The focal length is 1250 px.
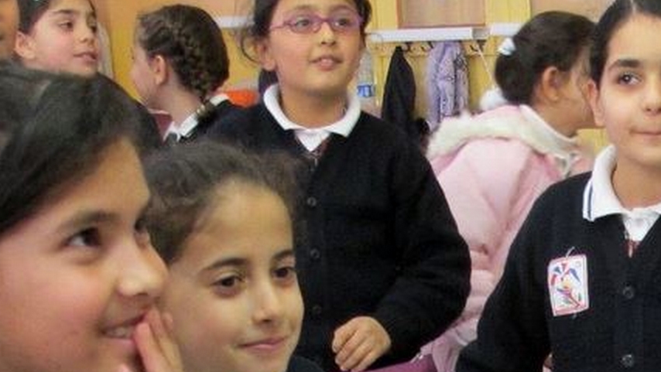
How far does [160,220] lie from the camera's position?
5.62ft

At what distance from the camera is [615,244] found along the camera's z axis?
217cm

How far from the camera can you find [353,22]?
2798 millimetres

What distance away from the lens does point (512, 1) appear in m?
5.52

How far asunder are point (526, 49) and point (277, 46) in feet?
2.63

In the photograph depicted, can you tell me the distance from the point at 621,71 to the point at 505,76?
1.10 m

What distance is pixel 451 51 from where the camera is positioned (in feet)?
18.8

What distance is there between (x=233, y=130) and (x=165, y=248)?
1.06 meters

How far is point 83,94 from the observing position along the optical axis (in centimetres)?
110

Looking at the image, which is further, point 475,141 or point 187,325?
point 475,141

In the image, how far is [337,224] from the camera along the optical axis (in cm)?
260

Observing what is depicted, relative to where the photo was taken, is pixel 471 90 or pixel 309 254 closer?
pixel 309 254

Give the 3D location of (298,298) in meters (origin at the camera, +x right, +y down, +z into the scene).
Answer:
(-0.04, 0.15, 1.67)

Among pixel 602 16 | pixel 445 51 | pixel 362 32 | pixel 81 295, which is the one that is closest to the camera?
pixel 81 295

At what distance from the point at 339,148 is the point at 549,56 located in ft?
2.75

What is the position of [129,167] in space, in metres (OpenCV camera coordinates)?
(-0.18, -0.02, 1.10)

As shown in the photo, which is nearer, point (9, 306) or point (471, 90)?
point (9, 306)

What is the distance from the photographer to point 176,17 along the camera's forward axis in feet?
12.5

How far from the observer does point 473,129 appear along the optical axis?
308cm

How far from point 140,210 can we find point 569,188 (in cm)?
132

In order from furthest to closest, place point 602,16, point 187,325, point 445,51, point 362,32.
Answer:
point 445,51 > point 362,32 > point 602,16 > point 187,325

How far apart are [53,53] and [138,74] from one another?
0.40 metres

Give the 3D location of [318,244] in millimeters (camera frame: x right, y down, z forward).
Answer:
(-25, 121, 2600)
